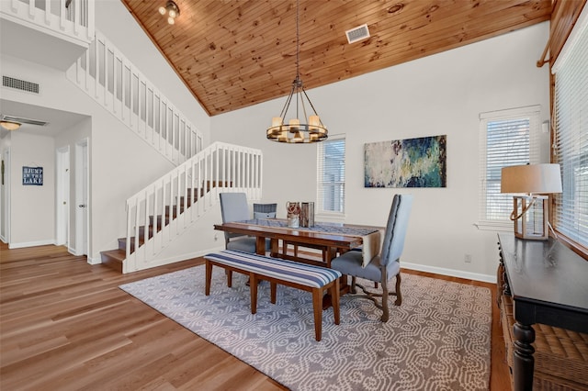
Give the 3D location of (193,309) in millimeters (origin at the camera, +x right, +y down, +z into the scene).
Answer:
(-1002, 1139, 2680)

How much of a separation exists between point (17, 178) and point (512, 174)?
821 centimetres

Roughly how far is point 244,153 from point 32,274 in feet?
12.2

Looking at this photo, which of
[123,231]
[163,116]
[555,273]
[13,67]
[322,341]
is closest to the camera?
[555,273]

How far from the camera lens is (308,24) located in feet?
13.2

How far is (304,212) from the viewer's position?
314cm

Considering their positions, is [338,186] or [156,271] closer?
[156,271]

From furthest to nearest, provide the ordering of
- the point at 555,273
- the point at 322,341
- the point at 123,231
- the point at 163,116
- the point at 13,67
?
the point at 163,116, the point at 123,231, the point at 13,67, the point at 322,341, the point at 555,273

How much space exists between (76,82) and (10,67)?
0.69m

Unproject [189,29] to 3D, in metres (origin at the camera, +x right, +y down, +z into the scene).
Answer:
(-1.99, -3.17, 5.14)

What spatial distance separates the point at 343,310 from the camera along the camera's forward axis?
2662 millimetres

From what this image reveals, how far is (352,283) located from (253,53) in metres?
4.27

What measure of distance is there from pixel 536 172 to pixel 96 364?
138 inches

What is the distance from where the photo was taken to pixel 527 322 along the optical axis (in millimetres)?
1054

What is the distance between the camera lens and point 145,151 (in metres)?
4.94

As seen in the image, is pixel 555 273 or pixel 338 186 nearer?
pixel 555 273

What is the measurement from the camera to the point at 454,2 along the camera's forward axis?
3.18 meters

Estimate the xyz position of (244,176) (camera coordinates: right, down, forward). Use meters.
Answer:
(-1.02, -0.39, 5.57)

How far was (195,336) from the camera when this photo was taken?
2.20m

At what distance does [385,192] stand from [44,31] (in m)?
4.87

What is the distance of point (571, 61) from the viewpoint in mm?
2373

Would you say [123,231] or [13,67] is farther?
[123,231]

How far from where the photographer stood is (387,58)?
13.4ft
